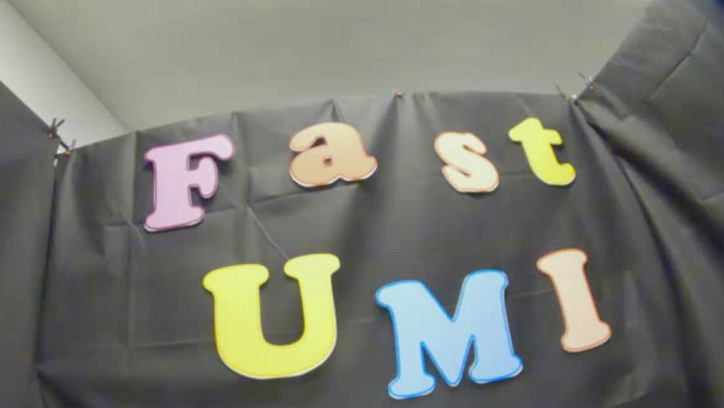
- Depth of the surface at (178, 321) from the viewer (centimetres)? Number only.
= 87
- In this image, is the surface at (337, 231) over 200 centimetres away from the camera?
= no
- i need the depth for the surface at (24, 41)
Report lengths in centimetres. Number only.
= 162
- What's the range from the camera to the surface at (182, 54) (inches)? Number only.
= 94
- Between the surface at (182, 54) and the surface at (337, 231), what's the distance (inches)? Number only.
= 83
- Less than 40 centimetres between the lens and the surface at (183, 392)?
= no
